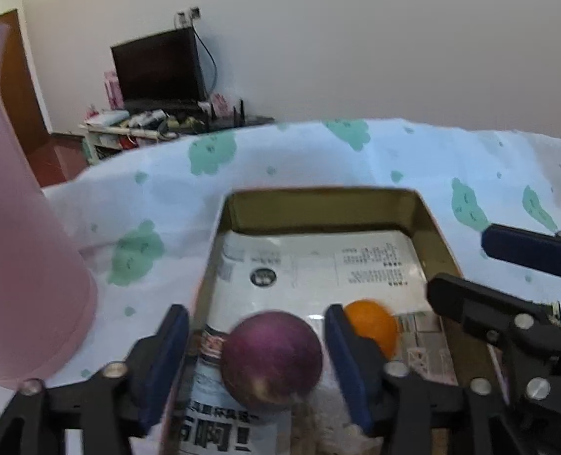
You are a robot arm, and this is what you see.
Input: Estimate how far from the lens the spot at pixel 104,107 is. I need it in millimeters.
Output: I'd estimate 2172 mm.
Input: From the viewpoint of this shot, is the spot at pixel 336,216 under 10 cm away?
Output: No
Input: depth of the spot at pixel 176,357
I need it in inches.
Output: 3.5 in or so.
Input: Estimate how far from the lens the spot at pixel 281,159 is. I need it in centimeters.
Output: Estimated at 26.8 cm.
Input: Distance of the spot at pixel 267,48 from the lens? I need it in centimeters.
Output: Roughly 129.3 cm.
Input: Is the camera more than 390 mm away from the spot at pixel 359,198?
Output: No
